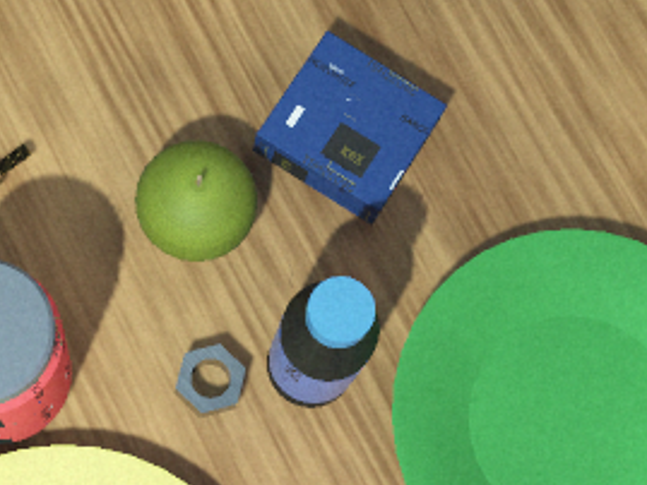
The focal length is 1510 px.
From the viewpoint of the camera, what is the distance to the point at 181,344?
784mm

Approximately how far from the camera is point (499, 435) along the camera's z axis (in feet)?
2.58

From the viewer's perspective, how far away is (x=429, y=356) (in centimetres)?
78.1

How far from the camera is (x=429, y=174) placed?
0.82 meters
